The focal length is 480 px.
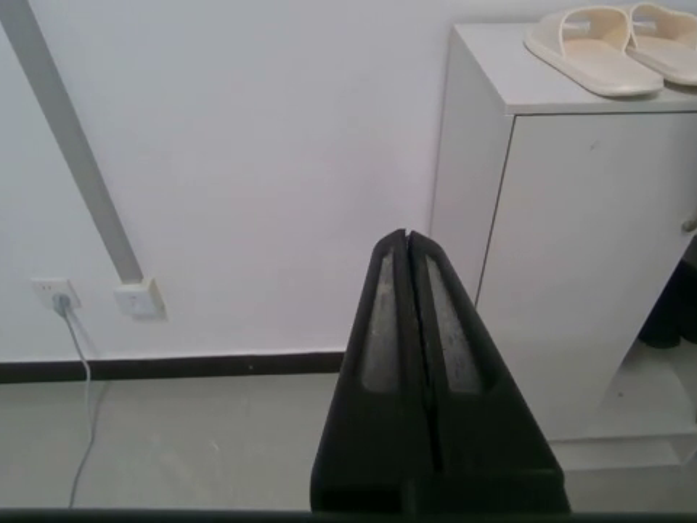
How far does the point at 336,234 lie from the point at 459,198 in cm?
25.6

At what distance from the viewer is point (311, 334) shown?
911 millimetres

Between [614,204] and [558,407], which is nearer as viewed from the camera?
[614,204]

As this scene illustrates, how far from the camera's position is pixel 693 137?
405 mm

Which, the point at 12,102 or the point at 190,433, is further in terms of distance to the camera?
the point at 190,433

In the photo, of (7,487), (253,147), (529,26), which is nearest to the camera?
(529,26)

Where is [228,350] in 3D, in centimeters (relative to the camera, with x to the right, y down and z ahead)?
(-23.8, 17.7, 92.9)

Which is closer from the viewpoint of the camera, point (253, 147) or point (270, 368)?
point (253, 147)

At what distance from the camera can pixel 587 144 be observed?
40.2 cm

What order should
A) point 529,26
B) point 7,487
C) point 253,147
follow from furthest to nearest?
point 7,487, point 253,147, point 529,26

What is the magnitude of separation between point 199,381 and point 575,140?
83.1cm

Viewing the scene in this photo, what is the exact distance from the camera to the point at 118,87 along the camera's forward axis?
0.615 meters

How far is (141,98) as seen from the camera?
0.623 metres

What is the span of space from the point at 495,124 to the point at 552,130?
0.048m

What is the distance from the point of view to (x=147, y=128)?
64.8cm

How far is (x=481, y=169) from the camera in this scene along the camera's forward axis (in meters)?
0.464

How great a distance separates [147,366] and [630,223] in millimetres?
872

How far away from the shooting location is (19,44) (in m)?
0.571

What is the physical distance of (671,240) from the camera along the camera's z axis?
18.86 inches

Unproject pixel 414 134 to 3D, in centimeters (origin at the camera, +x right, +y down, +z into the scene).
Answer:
(9.3, -18.0, 66.0)

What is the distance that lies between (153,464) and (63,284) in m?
0.358

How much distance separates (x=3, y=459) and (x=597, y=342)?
3.361ft

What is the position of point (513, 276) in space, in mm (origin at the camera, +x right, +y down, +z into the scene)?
(177, 17, 496)
